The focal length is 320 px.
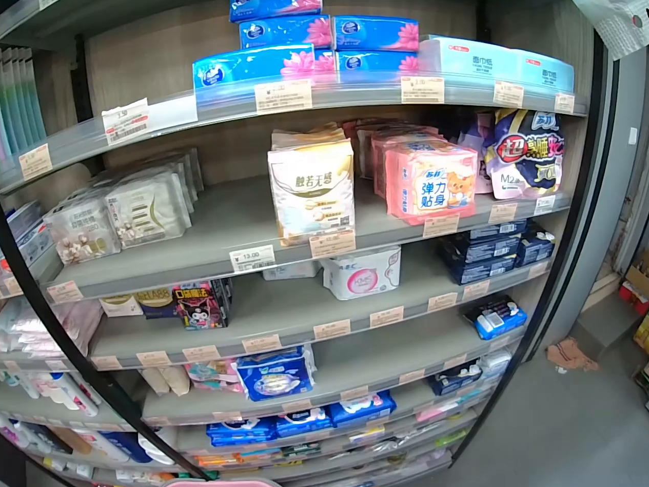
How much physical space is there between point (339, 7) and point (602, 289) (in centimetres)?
239.8

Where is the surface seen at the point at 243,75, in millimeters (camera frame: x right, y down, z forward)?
(-89, -177, 294)

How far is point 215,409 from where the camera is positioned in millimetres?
540

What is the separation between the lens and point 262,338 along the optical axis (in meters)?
0.441

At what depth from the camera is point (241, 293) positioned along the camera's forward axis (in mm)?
550

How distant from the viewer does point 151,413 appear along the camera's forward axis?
1.714ft

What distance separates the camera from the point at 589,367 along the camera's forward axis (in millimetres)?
1382

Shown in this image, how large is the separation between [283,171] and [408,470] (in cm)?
141.4

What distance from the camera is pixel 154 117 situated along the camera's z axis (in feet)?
0.867

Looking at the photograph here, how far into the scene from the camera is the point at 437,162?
357 millimetres

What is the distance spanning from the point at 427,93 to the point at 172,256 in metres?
0.375

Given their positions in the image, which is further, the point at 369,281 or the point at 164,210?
the point at 369,281

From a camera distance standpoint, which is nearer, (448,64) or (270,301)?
(448,64)

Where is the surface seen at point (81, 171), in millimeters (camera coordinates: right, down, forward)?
(-537, -153, 526)

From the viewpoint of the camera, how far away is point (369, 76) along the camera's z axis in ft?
1.410

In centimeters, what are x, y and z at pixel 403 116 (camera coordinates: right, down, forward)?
(17.4, -28.4, 65.0)

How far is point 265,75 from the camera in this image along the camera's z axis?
0.962 ft

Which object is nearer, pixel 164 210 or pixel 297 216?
pixel 297 216

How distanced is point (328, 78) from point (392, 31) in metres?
0.126

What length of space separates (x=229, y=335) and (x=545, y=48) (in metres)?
0.768

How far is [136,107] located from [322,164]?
0.211 meters
